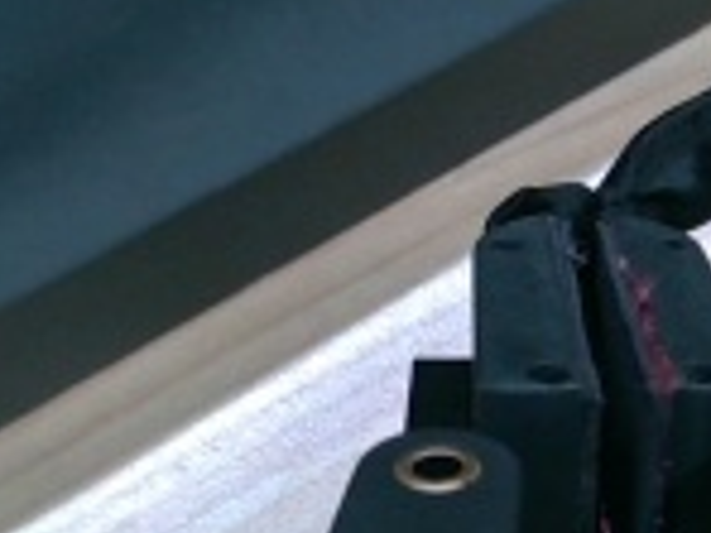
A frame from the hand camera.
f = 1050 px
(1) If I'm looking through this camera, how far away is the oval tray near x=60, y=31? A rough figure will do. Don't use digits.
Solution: one hundred ninety millimetres
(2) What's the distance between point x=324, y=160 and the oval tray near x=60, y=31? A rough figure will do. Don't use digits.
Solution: sixty-nine millimetres
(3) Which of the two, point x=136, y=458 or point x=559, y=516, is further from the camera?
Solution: point x=136, y=458
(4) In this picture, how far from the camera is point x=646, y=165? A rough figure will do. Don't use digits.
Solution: one hundred twenty-six millimetres
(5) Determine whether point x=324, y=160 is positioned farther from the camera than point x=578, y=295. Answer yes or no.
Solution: yes
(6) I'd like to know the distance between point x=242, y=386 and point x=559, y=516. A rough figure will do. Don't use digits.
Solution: eighty-six millimetres
